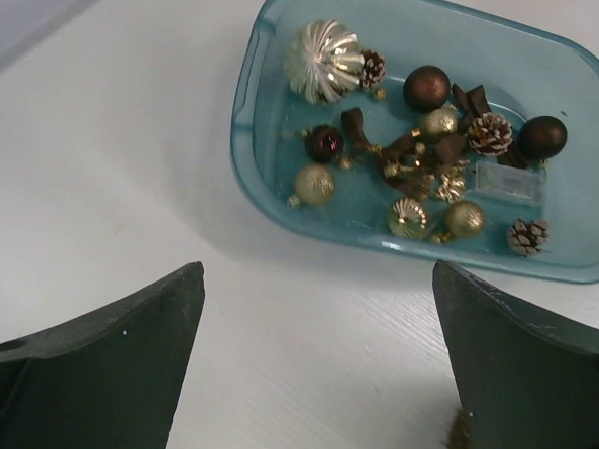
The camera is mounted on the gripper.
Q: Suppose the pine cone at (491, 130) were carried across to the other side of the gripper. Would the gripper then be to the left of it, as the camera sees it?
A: no
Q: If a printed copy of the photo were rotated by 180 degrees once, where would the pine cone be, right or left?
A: left
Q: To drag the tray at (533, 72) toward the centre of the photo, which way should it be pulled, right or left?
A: left
